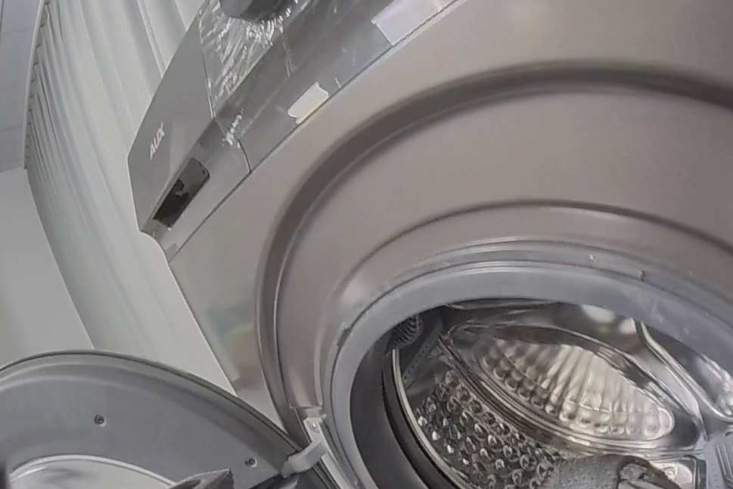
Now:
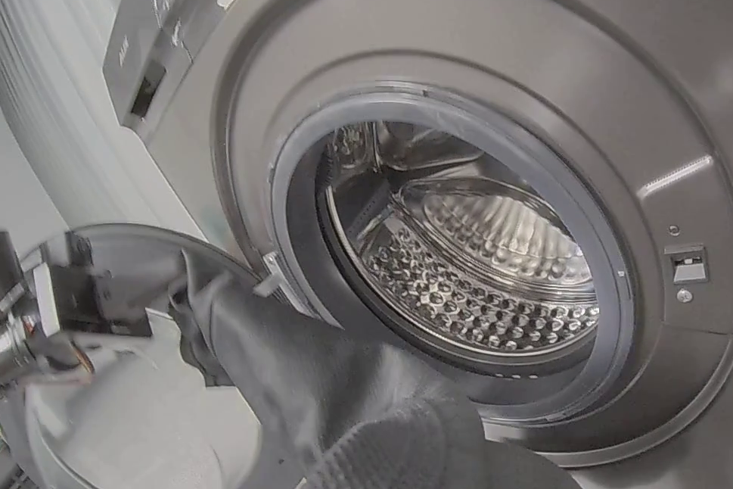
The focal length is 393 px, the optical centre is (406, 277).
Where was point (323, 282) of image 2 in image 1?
[378, 456]
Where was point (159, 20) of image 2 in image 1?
[211, 109]
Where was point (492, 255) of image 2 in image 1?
[556, 411]
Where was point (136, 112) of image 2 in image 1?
[161, 218]
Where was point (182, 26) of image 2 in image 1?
[244, 120]
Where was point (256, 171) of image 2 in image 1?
[317, 324]
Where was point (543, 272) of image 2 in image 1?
[614, 431]
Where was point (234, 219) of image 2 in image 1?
[272, 372]
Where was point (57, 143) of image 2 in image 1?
[76, 220]
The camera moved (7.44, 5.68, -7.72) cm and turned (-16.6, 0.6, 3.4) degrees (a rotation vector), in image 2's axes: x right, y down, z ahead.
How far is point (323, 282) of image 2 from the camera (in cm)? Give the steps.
Match in image 1: (378, 456)
Lens distortion: too large to triangulate
Estimated depth ≈ 42.8 cm
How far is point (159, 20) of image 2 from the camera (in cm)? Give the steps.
Match in image 1: (211, 109)
Lens distortion: too large to triangulate
Estimated depth ≈ 25.5 cm
